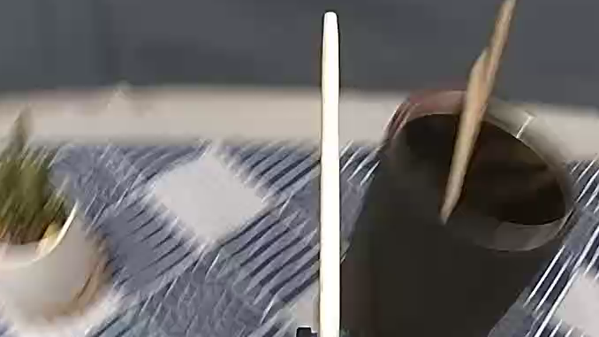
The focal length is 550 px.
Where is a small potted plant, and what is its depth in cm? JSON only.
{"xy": [38, 245], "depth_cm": 28.2}
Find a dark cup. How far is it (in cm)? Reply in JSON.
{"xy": [425, 289], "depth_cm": 26.4}
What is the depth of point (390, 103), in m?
0.541
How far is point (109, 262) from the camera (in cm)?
36.6
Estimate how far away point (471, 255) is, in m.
0.237
